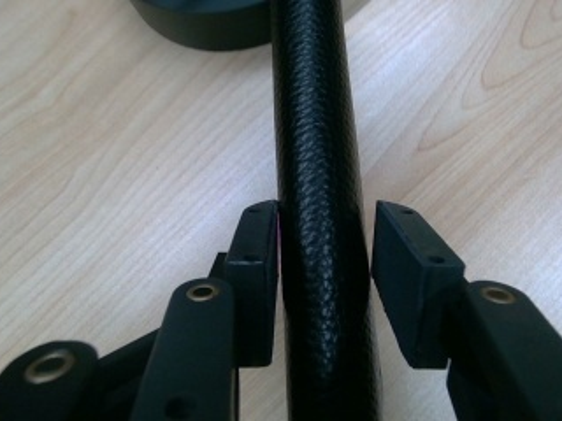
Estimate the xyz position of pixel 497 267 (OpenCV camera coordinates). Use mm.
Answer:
(97, 25, 167)

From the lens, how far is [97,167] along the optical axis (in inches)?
8.46

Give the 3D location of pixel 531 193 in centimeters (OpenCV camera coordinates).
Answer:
(11.5, -0.8, 17.1)

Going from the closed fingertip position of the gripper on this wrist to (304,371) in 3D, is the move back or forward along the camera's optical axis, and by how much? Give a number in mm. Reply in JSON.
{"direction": "back", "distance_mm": 26}

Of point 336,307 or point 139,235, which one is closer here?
point 336,307

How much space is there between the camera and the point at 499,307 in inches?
2.59

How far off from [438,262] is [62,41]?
26.4cm

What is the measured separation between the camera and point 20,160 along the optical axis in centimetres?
22.6

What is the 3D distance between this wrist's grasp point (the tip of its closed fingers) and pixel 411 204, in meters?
0.083

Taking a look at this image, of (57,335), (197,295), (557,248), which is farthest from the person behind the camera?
(57,335)

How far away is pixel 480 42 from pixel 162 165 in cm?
17.8

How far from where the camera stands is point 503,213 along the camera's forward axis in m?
0.171

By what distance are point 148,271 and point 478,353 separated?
0.168 metres

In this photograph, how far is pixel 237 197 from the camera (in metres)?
0.196

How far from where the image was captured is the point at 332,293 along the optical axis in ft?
0.296

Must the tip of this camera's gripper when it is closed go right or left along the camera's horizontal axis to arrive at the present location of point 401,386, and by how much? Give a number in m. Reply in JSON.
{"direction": "right", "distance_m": 0.040}

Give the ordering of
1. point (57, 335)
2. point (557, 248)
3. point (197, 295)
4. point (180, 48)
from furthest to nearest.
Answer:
point (180, 48) > point (57, 335) > point (557, 248) > point (197, 295)

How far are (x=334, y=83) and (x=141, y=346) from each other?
3.56 inches

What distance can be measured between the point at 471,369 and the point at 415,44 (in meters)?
0.180

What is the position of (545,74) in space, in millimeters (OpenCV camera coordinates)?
(129, -67, 182)

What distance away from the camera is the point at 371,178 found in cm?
18.6

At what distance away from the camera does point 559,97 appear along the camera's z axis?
17.8cm

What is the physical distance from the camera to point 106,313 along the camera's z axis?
7.64 inches

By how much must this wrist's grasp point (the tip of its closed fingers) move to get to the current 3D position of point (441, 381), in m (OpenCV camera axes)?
(0.056, 0.066, 0.047)

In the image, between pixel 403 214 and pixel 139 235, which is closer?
pixel 403 214

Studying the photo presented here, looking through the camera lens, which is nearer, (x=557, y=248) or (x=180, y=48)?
(x=557, y=248)

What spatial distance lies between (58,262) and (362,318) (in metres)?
0.180
